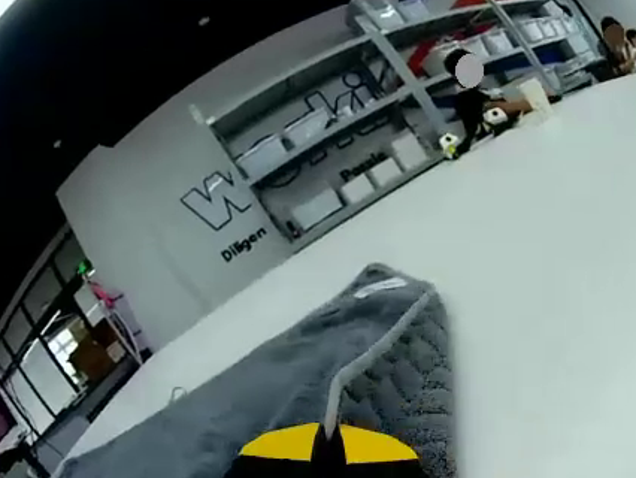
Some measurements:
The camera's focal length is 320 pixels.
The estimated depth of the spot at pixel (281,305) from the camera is 1.9ft.
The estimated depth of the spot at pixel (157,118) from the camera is 8.5ft.
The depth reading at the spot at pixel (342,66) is 8.4ft.
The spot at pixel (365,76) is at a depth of 9.0ft.
